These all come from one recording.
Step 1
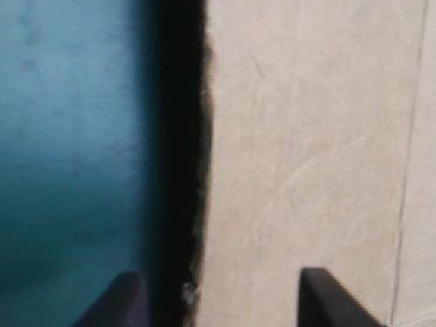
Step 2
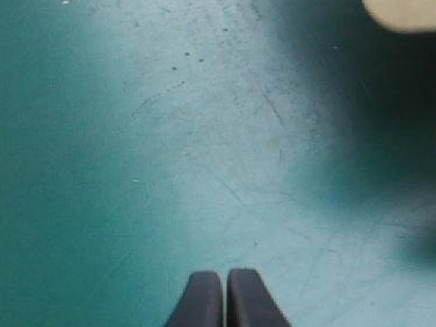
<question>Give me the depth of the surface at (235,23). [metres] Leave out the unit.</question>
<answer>0.36</answer>
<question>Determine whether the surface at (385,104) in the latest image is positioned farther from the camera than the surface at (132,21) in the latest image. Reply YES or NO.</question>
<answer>NO.</answer>
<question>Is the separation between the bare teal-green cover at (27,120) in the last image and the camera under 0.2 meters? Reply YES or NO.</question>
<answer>NO.</answer>
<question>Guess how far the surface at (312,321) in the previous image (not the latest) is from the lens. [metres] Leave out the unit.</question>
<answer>0.10</answer>
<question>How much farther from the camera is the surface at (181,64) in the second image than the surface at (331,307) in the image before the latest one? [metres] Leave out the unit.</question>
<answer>0.25</answer>
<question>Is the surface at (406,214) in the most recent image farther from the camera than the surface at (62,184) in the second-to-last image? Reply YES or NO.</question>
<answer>YES.</answer>
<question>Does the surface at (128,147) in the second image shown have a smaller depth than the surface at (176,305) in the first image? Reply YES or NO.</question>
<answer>NO.</answer>
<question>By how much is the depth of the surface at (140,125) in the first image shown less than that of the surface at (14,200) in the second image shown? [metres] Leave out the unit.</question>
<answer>0.16</answer>
